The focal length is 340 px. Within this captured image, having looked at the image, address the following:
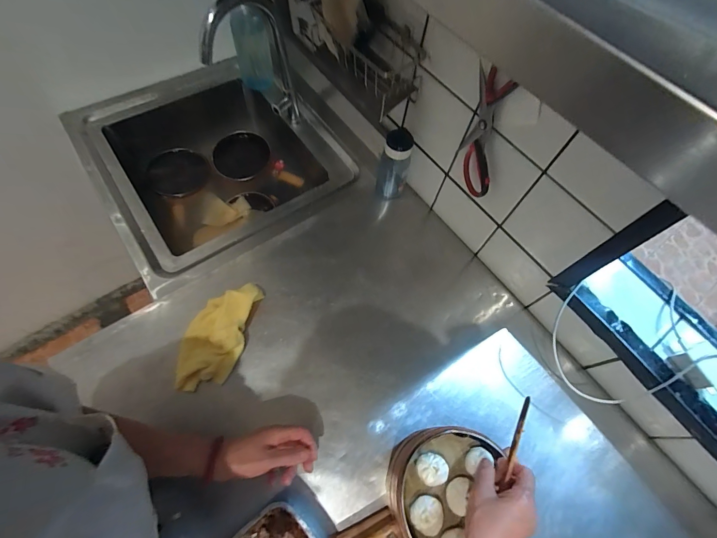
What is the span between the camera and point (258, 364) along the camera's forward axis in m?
0.627

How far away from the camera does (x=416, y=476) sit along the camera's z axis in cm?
48.7

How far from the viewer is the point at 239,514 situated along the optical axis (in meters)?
0.543

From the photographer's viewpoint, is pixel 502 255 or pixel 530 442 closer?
pixel 530 442

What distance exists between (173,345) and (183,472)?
0.253 metres

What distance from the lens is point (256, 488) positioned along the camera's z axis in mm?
561

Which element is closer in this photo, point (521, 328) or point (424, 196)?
point (521, 328)

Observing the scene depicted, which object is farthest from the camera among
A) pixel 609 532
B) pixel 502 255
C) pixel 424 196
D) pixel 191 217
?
pixel 191 217

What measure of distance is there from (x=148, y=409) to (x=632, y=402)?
832mm

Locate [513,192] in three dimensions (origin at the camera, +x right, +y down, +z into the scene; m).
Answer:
(0.267, -0.132, 0.586)

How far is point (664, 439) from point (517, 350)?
0.879 ft

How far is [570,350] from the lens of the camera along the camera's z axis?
0.658 m

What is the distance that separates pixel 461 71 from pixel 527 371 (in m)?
0.560

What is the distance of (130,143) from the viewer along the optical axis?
92.9cm

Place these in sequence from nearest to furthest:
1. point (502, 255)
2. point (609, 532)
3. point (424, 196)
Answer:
point (609, 532)
point (502, 255)
point (424, 196)

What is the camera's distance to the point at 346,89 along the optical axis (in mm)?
713

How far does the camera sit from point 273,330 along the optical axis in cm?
65.8

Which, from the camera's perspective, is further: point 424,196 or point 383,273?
point 424,196

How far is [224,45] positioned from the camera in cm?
91.2

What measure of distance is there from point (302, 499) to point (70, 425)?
0.393 m

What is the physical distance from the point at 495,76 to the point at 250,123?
76.2 centimetres

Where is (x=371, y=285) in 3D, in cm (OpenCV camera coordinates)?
(2.7, 3.5, 70.8)

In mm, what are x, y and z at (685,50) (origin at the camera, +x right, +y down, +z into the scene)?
(133, -89, 138)
